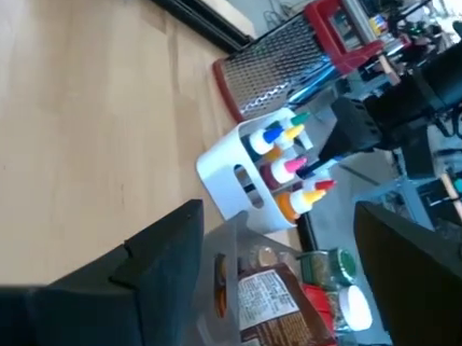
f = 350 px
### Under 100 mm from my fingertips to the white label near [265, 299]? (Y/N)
N

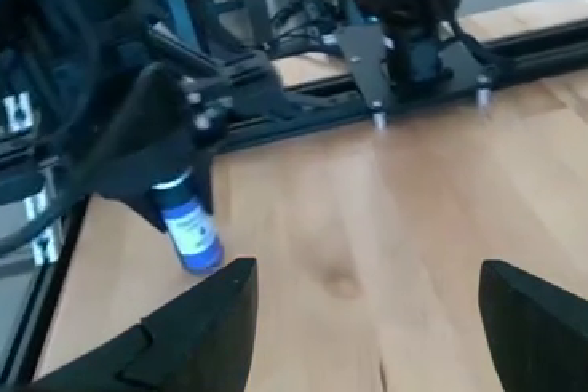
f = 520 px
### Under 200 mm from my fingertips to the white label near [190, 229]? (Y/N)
N

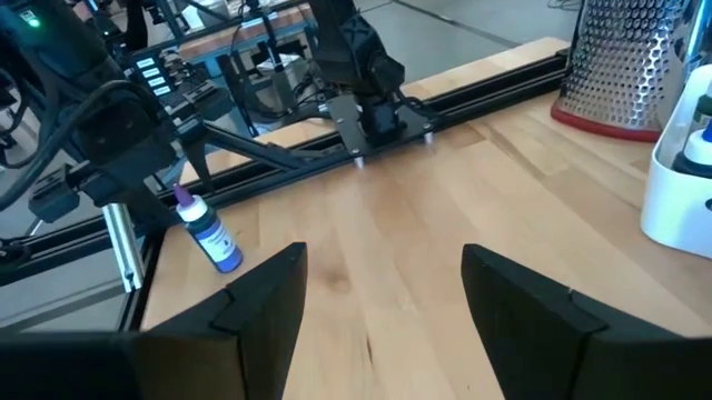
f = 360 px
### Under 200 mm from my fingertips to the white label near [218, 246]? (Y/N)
N

